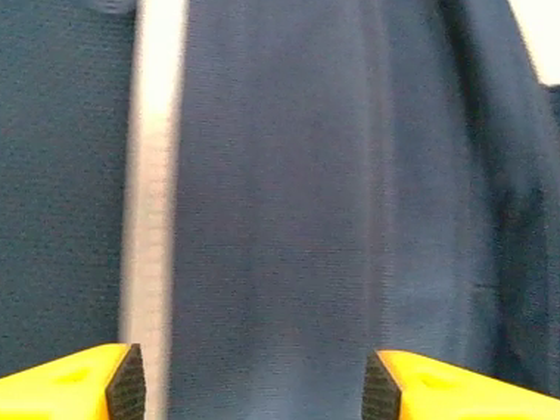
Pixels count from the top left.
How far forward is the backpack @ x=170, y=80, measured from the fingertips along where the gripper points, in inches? 2.6 inches.
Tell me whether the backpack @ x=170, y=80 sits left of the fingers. Yep.
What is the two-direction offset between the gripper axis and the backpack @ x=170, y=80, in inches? Left: 0.8 inches, then up: 1.1 inches.
